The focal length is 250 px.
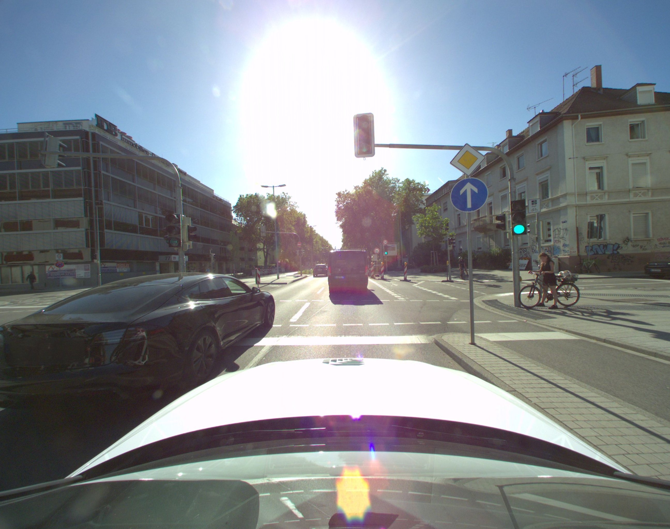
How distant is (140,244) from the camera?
3293 cm

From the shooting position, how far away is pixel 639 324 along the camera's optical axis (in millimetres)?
5322

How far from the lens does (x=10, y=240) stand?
27052mm

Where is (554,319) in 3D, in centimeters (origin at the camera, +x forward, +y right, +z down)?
(630, 539, 140)

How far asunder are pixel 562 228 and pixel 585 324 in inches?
738

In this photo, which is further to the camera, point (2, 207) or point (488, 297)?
point (2, 207)

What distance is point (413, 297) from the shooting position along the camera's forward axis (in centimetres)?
1101

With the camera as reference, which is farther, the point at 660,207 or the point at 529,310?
the point at 660,207

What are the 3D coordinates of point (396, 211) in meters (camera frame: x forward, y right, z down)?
(51.47, 11.58, -10.50)

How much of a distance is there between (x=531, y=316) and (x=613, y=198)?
66.3 ft

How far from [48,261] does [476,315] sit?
4073 cm

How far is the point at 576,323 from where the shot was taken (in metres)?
5.71

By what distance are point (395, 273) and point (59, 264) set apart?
33.5 m

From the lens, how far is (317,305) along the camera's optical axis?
9.20m

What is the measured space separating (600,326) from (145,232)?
43.6 metres

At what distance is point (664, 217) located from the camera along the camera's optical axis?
18.3 m

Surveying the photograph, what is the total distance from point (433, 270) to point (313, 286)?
1504 cm

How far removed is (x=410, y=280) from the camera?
64.7 feet

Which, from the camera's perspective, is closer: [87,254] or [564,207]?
[564,207]

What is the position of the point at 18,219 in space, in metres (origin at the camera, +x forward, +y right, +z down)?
(26.96, -34.52, -4.63)

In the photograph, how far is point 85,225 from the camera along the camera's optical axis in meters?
27.1

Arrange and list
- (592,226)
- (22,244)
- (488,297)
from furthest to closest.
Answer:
1. (22,244)
2. (592,226)
3. (488,297)

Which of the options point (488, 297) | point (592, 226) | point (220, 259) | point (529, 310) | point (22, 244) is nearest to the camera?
point (529, 310)
